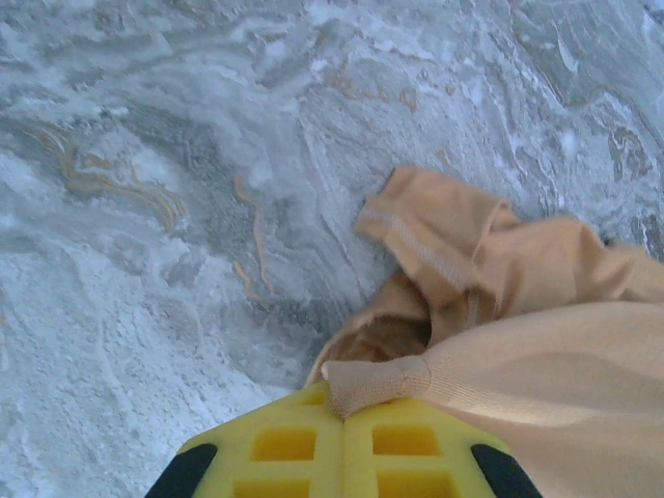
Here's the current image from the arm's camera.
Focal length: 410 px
Which sits closer to the camera, the spot at (236, 238) or the spot at (530, 199), in this frame? Answer in JSON. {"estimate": "spot at (236, 238)"}
How far away does the spot at (525, 118) sit from the point where this was shot, in millimeters? No need to be exact. Answer in JSON. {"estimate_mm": 292}
Say the depth of the spot at (196, 208). Give it in millimeters. No need to be exact. Answer in JSON. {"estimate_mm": 204}
